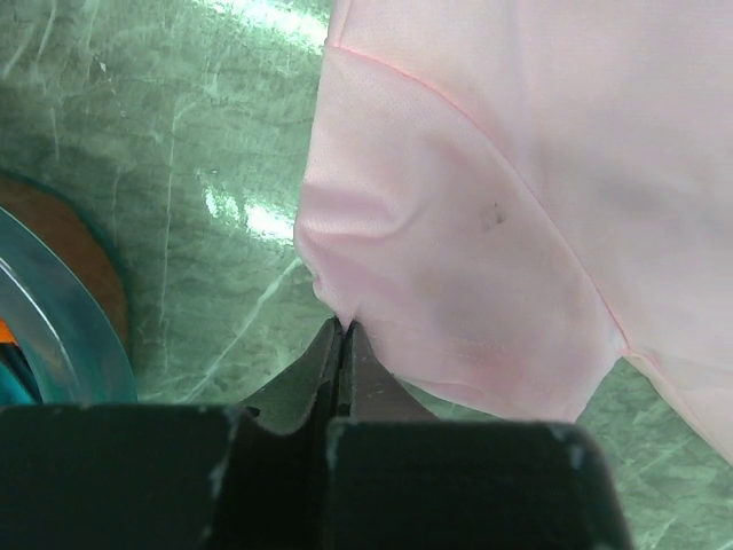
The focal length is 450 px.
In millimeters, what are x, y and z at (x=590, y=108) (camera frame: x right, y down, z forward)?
(88, -66, 173)

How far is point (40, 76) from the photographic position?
0.17 m

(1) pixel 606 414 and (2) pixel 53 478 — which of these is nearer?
(2) pixel 53 478

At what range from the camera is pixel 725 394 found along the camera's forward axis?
21.2cm

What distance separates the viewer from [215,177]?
0.600ft

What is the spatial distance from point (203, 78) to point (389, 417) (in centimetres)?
15.3

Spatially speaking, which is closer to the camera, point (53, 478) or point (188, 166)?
point (53, 478)

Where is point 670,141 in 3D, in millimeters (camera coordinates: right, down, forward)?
(122, -54, 177)

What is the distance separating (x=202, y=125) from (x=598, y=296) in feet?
0.60

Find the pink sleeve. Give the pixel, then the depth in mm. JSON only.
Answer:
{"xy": [458, 229], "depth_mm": 189}

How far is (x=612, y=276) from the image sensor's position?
0.642ft

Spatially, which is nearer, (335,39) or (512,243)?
(335,39)

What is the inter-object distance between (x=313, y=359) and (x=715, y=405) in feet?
0.71

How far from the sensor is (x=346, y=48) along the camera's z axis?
166 mm

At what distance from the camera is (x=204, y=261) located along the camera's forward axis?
0.20 m

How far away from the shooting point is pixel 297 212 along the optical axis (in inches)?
7.30

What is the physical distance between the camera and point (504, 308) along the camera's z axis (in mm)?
200

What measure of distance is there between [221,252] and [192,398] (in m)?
0.08
